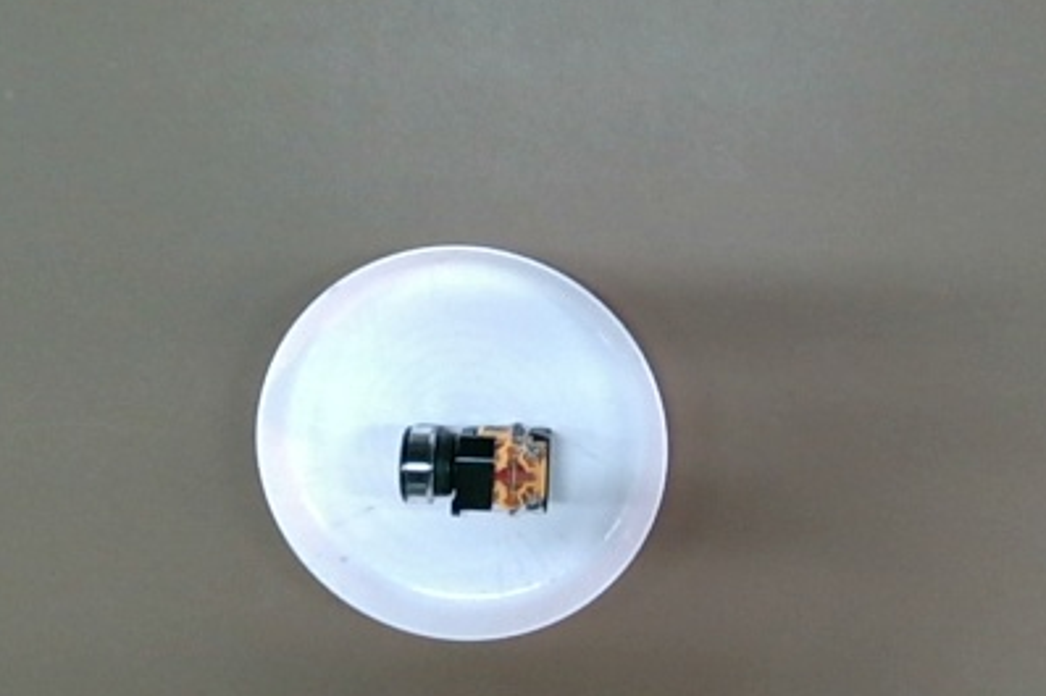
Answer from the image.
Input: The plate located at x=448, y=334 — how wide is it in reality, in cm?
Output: Something like 18 cm.
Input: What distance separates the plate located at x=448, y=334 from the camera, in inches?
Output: It's 18 in away.
